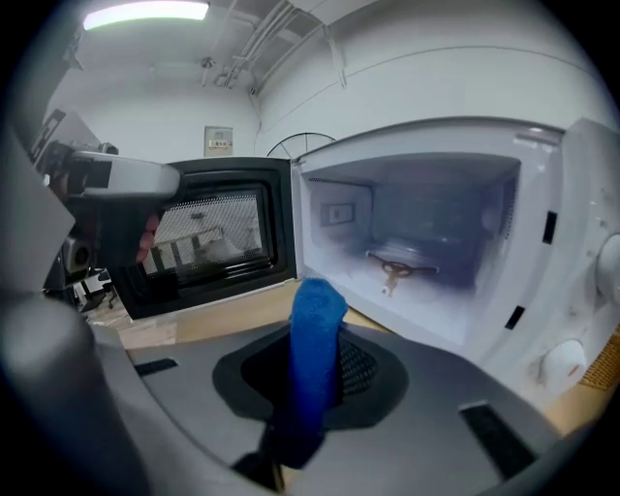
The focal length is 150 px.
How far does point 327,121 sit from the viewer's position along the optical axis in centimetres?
114.2

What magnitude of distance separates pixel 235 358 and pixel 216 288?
22.4cm

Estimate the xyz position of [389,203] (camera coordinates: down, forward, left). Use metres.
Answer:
(-0.126, 0.380, -0.221)

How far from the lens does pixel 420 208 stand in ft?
1.035

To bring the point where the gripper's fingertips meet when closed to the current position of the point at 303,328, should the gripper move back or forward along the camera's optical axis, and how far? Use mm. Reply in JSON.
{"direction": "back", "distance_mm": 26}

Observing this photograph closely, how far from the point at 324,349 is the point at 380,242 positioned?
1.323 ft

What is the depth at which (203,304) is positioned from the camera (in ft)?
0.723

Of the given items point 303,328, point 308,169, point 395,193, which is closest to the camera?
point 303,328

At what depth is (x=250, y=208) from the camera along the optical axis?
0.241 metres

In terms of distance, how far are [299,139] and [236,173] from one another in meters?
0.981

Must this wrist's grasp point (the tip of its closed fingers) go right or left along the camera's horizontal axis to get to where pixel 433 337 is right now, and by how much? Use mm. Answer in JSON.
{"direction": "right", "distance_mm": 143}

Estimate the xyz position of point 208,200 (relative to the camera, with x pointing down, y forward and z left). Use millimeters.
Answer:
(-76, 199, 166)

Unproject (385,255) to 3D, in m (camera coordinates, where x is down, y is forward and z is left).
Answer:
(0.019, 0.345, -0.182)

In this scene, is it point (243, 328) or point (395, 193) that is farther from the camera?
point (395, 193)

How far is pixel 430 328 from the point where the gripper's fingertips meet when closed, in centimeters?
14.6

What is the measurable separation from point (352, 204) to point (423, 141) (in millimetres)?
298

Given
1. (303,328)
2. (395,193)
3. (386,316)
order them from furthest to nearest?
(395,193)
(386,316)
(303,328)

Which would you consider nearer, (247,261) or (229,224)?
(229,224)

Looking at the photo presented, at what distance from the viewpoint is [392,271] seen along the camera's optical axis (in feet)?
0.875

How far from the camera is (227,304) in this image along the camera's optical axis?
23.9cm

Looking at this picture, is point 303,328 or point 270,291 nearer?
point 303,328

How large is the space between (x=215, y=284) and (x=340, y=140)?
0.296 metres

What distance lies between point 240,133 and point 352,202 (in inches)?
106.69

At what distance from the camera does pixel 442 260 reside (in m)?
0.275

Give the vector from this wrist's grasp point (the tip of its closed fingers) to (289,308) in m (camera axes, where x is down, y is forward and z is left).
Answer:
(0.052, 0.133, 0.034)

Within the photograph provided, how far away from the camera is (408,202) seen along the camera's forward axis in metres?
0.338

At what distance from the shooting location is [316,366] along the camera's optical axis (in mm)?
74
